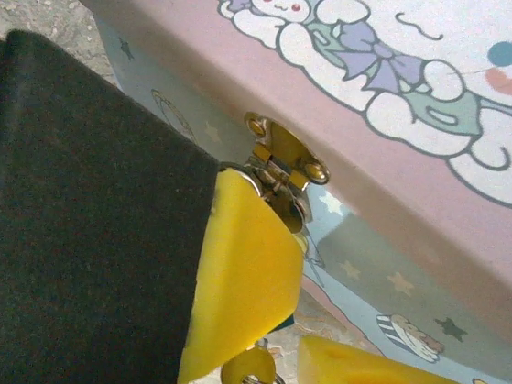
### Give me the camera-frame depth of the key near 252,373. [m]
Along the camera's viewing axis, the key near 252,373 is 0.09 m out.

